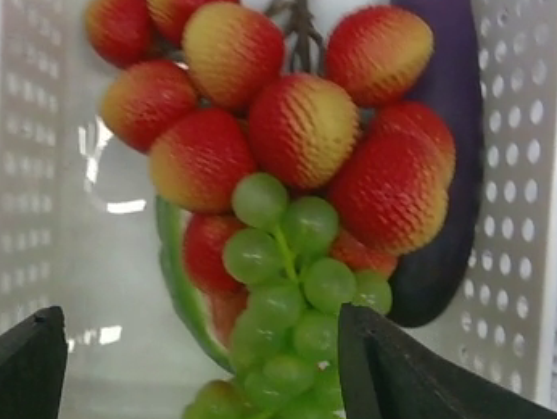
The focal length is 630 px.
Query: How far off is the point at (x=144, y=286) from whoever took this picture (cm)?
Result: 30.0 cm
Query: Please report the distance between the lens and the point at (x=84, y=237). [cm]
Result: 29.7 cm
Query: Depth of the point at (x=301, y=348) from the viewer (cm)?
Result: 22.2 cm
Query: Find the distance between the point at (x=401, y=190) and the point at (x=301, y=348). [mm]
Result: 66 mm
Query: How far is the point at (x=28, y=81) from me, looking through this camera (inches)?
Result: 9.6 in
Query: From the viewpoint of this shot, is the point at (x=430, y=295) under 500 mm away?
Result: yes
